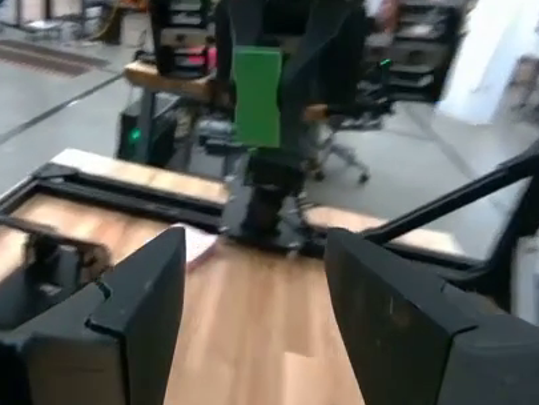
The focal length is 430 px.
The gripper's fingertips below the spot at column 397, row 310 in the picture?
No.
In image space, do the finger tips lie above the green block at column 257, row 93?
No.
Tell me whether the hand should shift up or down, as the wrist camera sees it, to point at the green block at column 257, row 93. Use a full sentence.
Pointing the TCP at the green block at column 257, row 93 means moving it in the image up.
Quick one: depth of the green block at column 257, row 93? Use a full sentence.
The green block at column 257, row 93 is at a depth of 0.196 m.
